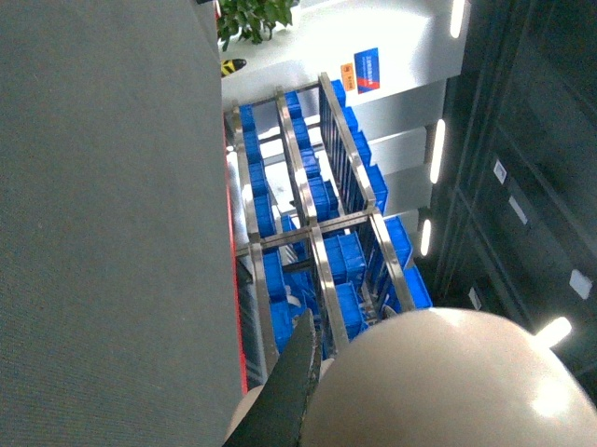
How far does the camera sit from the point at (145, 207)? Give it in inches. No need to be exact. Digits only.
19

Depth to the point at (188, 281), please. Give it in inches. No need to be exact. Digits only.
22

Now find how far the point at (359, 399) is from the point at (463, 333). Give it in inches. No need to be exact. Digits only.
1

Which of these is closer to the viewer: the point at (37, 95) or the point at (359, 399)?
point at (359, 399)

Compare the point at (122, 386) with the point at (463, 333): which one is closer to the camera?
point at (463, 333)

